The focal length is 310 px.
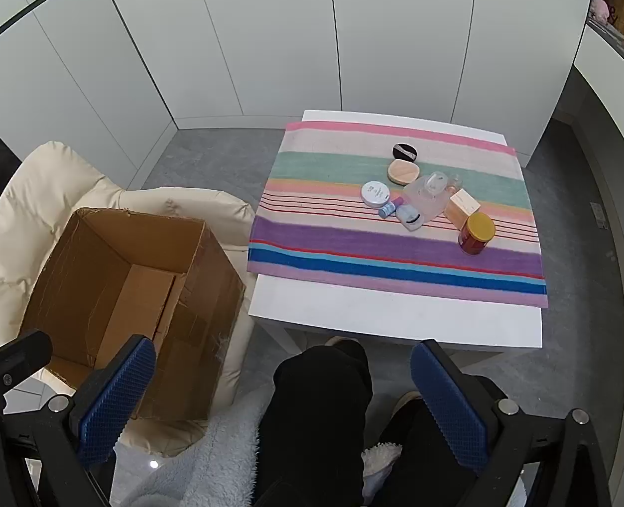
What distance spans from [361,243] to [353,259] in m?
0.036

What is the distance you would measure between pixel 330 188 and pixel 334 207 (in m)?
0.049

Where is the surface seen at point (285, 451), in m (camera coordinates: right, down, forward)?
(-0.024, 0.225, 0.296)

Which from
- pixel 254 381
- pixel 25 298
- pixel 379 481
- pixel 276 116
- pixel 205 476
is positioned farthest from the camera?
pixel 276 116

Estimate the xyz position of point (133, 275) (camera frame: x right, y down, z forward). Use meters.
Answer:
(-0.394, 0.049, 0.598)

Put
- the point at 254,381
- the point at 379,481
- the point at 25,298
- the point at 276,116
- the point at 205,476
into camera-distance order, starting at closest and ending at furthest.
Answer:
the point at 205,476, the point at 379,481, the point at 25,298, the point at 254,381, the point at 276,116

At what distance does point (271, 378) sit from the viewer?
0.873 metres

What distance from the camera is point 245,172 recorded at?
4.126 ft

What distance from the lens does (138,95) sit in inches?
43.81

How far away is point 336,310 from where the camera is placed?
498 millimetres

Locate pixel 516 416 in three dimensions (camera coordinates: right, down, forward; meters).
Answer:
(0.059, 0.045, 0.064)

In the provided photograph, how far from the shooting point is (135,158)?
120.9 cm

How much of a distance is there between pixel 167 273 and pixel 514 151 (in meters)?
0.881

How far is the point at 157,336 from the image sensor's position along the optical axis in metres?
0.531

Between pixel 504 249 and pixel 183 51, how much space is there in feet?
4.395

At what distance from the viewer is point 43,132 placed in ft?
2.248

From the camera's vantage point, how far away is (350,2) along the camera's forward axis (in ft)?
2.467

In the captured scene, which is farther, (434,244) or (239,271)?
(239,271)

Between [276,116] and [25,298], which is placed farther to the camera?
[276,116]

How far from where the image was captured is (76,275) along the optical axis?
1.505 feet

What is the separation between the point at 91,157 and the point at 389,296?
1186mm

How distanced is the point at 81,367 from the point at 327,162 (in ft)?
2.187

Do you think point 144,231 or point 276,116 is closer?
point 144,231
